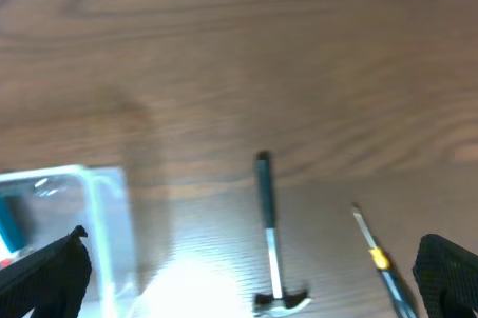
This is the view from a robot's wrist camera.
The location of the hammer located at (276, 305): how do I move the screwdriver located at (398, 291) there, using the camera's left/right, up/down and forward/back?
Answer: Left 5.2 inches; down 0.9 inches; forward 0.5 inches
When the container located at (60, 197) is moved to the hammer located at (276, 305), does it go right or left in the photo?
Answer: Right
Considering only the image's vertical axis, to reach the container located at (60, 197), which way does the hammer located at (276, 305) need to move?
Answer: Up
